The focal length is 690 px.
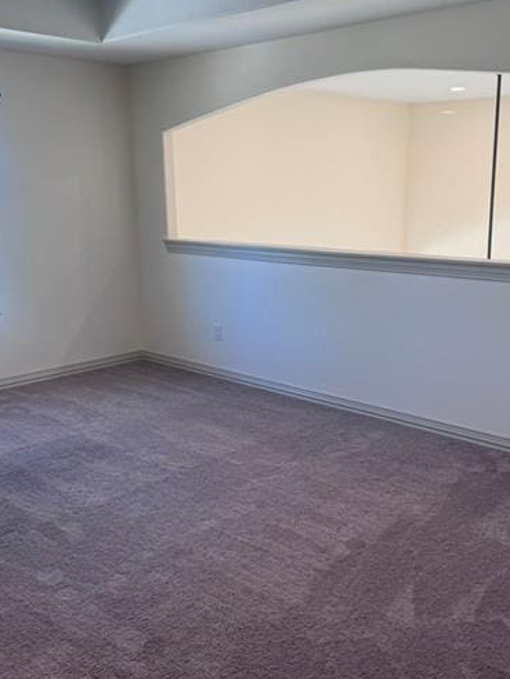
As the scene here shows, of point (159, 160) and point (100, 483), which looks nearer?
point (100, 483)

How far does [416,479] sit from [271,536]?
0.88 metres

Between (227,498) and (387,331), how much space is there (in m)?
1.51

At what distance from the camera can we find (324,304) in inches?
175

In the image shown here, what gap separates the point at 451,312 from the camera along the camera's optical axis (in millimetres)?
3818

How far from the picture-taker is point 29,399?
15.9ft

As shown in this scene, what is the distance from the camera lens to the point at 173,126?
16.9ft

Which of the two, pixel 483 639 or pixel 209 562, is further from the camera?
pixel 209 562

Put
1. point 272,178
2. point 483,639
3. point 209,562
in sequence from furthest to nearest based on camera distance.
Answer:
point 272,178 → point 209,562 → point 483,639

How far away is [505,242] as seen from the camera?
27.7 feet

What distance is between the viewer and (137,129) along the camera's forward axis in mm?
5450

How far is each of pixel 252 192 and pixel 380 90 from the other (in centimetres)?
180

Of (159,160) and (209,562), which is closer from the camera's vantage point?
(209,562)

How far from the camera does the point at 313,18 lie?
3699 millimetres

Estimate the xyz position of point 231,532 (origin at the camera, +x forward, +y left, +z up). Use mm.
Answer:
(2926, 96, -802)

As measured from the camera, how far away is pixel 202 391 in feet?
16.0

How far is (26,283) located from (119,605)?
3.18 metres

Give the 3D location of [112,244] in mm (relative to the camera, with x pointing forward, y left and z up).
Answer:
(5564, 1132, 758)

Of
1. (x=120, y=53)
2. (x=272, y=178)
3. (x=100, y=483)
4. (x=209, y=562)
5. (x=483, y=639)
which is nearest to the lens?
(x=483, y=639)

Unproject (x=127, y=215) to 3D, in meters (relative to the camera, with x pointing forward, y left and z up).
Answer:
(5.63, 1.02, 1.00)

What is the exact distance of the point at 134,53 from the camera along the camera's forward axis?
4767 mm

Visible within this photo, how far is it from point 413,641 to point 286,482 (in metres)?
1.25

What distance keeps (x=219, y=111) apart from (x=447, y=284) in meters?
2.11
